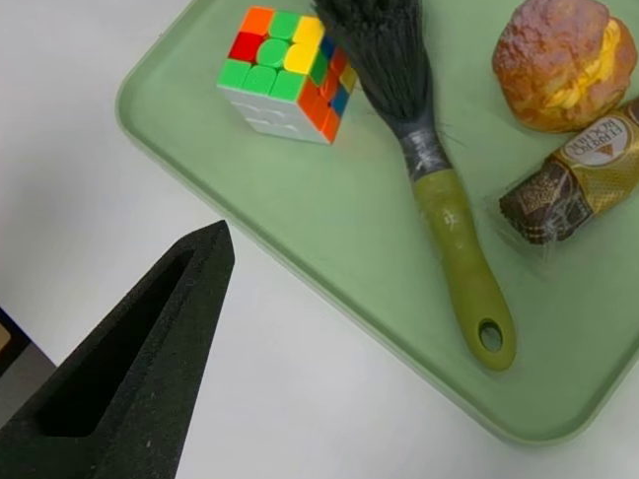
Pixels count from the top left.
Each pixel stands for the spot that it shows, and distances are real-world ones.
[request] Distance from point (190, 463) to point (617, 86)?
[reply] The distance separating point (617, 86) and point (190, 463) is roughly 32.2 centimeters.
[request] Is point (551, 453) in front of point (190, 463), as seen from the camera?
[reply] Yes.
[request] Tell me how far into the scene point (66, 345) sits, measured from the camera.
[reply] Point (66, 345) has a depth from the camera of 43.7 centimeters.
